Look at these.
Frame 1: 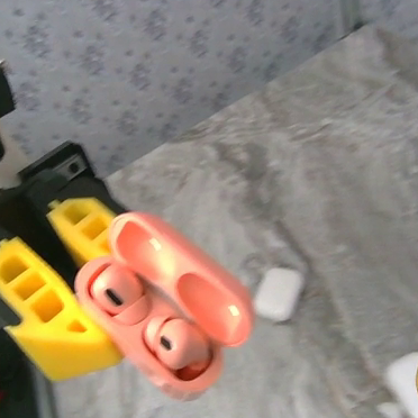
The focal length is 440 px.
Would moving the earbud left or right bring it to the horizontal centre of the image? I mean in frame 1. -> Right
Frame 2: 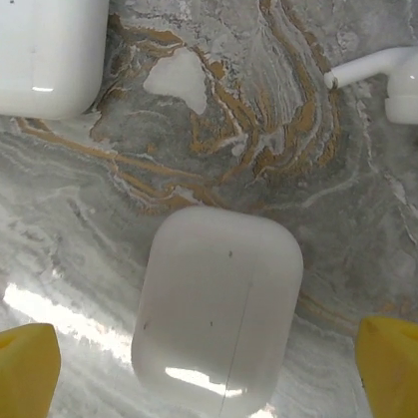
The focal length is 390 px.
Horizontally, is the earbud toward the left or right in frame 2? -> Right
